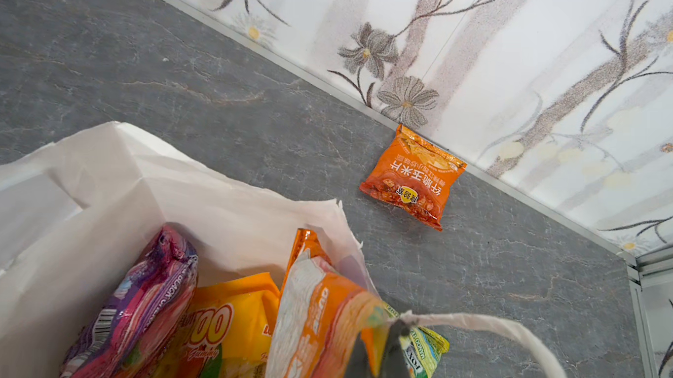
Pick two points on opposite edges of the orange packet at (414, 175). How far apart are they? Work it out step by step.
Physical size ≈ 11.8 cm
Opposite edges: (380, 157), (448, 193)
Apparent size = √((448 - 380)² + (193 - 157)²) = 77 px
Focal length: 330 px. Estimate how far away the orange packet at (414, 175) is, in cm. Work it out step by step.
Depth = focal length · physical size / apparent size = 330 · 11.8 / 77 = 50.6 cm
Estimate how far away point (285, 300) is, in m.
0.15
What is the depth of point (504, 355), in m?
0.47
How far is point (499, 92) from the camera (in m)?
0.54
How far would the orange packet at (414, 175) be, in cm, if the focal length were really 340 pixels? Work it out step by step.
Depth = focal length · physical size / apparent size = 340 · 11.8 / 77 = 52.1 cm
